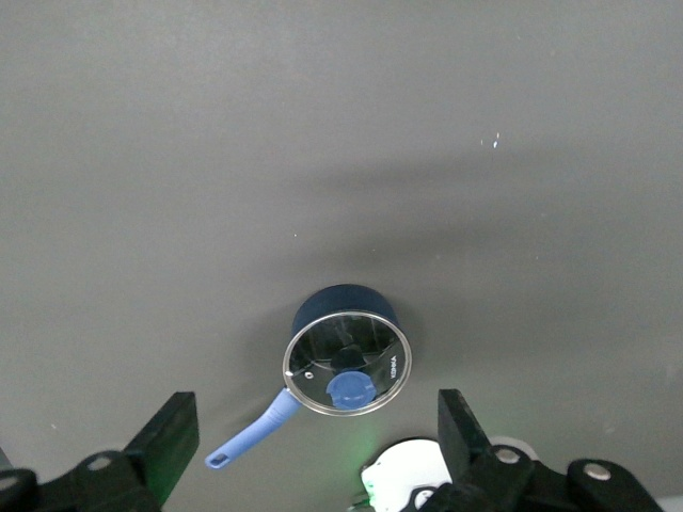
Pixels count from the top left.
Length of the straight line joining the surface at (524, 248) and the surface at (257, 209) (inches)? A rough figure will do. Say it as you would aloud.
Answer: Fifteen inches.
What is the Euclidean distance between the surface at (97, 239) and the surface at (162, 337) (inches)? A rough figure will do. Say it as you would aloud.
Answer: Seven inches.
Tell me whether the surface at (524, 248) is closer to the camera than the surface at (210, 111).
Answer: No.
What's the distance between the surface at (543, 404) and the surface at (210, 111) (inches)? A rough figure will do. Say it as you would aloud.
Answer: Twenty-eight inches.
Tell me: the surface at (543, 404) or the surface at (162, 337), which is nearer the camera?
Answer: The surface at (162, 337).
